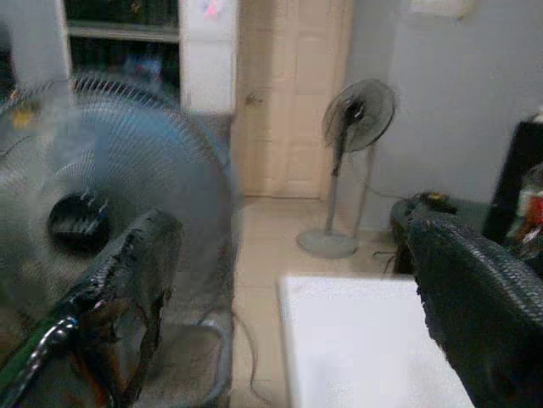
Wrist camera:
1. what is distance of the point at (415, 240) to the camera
9.4 centimeters
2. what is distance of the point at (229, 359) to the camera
67.6 centimeters
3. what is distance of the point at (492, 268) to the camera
6.7 centimeters
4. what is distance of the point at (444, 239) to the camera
8.0 centimeters
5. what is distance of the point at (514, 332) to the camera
6.1 centimeters
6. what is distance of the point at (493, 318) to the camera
6.6 centimeters
